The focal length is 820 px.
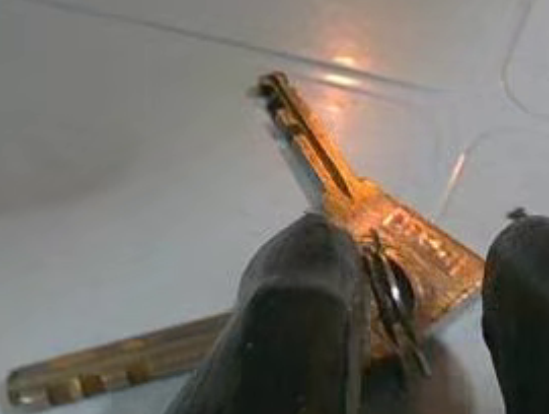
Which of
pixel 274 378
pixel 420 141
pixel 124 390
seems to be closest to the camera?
pixel 274 378

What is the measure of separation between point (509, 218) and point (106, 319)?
0.061m

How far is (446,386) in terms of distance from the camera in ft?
0.383

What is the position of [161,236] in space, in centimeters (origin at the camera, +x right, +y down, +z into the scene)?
(-1.6, 0.4, 12.1)

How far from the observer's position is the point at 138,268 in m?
0.117

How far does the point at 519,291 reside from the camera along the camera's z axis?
87 mm

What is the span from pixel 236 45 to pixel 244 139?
0.023m

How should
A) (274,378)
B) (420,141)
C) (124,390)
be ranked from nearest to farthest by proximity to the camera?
1. (274,378)
2. (124,390)
3. (420,141)

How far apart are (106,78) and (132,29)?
1.3 centimetres

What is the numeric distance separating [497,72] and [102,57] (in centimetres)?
7.0

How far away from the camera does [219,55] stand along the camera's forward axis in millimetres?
147

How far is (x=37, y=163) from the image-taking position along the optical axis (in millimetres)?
130

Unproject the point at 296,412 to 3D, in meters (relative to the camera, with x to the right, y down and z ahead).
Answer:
(0.002, 0.016, 0.064)

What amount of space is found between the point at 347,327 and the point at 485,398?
0.156 ft

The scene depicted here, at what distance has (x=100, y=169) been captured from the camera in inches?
5.10

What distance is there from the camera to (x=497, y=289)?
10.1cm

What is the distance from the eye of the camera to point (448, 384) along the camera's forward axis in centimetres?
11.7

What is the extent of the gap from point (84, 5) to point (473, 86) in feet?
0.235

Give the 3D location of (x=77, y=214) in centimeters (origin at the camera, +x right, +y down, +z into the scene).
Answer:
(-2.8, 0.1, 12.4)

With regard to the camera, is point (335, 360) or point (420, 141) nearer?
point (335, 360)

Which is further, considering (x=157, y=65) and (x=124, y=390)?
(x=157, y=65)

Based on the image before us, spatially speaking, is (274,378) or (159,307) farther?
(159,307)

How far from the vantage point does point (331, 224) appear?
10.8cm
